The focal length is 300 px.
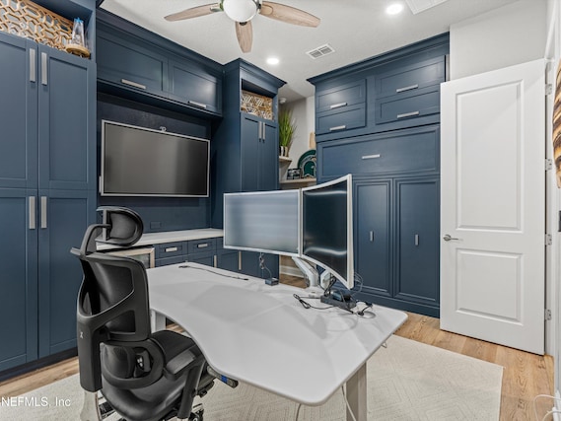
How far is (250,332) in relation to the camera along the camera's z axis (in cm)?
109

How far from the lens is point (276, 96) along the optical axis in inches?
166

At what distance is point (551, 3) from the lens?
2220mm

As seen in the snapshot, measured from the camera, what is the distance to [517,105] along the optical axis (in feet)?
7.95

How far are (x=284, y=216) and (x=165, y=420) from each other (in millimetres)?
1126

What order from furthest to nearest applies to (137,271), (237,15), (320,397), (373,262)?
(373,262)
(237,15)
(137,271)
(320,397)

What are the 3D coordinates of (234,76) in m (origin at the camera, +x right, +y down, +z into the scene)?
(-0.57, -1.65, 3.66)

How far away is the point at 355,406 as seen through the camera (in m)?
1.03

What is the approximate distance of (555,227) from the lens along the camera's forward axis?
5.59 feet

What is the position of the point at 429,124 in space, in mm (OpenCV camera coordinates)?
(1542, -889, 3101)

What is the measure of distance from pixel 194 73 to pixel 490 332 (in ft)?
12.9

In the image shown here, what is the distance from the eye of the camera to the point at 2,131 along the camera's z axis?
6.34 ft

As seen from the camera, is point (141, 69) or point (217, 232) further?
point (217, 232)

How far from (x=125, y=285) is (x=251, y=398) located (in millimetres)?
1282

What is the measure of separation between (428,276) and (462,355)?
2.93 ft

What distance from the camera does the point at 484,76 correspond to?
2556 mm

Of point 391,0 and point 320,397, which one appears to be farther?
point 391,0

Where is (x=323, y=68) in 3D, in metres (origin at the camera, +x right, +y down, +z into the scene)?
(0.54, -1.77, 3.71)

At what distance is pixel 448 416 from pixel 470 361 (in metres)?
0.77

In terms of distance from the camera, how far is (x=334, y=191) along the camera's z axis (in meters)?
1.35

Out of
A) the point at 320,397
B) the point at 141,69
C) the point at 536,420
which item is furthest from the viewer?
the point at 141,69

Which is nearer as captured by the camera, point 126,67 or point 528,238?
point 528,238

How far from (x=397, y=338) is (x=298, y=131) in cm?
334
